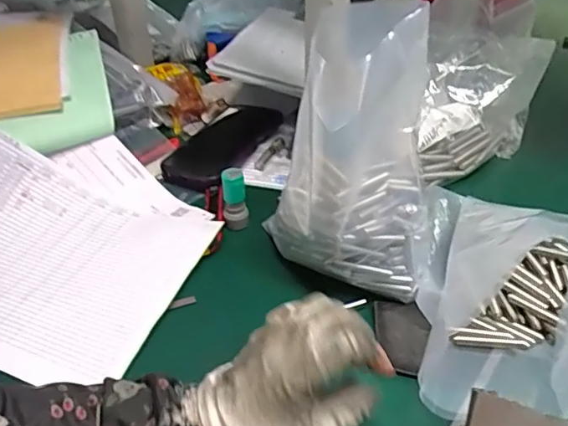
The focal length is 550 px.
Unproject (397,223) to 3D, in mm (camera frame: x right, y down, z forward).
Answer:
(89, 9, 434)

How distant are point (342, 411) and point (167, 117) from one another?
49.1 centimetres

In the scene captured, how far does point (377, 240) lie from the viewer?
432mm

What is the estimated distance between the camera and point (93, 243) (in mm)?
541

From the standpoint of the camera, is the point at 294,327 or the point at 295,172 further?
the point at 295,172

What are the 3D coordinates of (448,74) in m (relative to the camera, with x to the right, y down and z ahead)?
(0.182, -0.152, 0.627)

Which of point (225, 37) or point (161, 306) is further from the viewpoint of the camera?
point (225, 37)

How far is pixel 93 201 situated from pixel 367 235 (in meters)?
0.30

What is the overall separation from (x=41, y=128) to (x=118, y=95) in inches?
4.18

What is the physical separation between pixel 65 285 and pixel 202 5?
563mm

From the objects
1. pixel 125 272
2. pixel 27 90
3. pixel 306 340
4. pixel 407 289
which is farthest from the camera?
pixel 27 90

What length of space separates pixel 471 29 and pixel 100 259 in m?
0.47

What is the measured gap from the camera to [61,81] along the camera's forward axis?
1.942 ft

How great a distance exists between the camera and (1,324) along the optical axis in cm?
45.9

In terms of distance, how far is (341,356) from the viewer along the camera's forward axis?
1.017 feet

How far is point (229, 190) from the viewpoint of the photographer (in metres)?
0.53

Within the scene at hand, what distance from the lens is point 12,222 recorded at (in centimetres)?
54.7

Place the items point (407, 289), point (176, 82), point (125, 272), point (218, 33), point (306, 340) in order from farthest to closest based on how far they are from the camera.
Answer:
point (218, 33)
point (176, 82)
point (125, 272)
point (407, 289)
point (306, 340)

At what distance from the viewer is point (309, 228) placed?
0.44 metres

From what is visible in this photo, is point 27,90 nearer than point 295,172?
No

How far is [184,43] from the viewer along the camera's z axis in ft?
2.95

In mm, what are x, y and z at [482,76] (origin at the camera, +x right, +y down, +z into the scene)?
(213, -146, 610)

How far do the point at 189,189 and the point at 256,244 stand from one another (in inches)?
4.38
